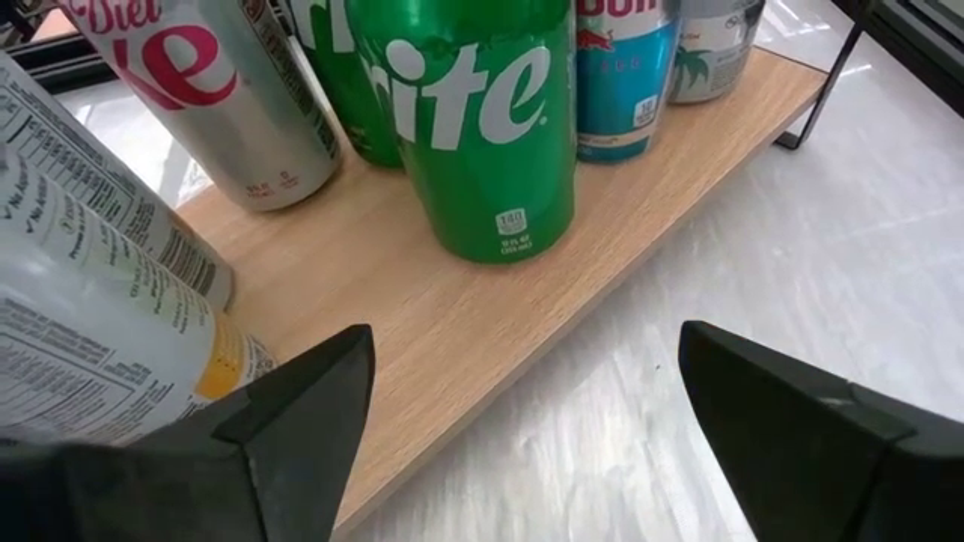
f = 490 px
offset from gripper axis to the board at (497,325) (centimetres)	0.4 to the left, then 3.2 down
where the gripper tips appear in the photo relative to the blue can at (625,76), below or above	below
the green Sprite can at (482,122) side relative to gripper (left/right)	left
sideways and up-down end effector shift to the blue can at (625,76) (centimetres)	4.5 to the right, then 6.0 up
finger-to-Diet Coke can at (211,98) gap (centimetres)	15.9
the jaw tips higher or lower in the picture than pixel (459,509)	higher
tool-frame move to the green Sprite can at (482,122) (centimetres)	1.0 to the left, then 4.7 up, then 4.8 forward
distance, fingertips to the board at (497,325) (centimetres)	8.4
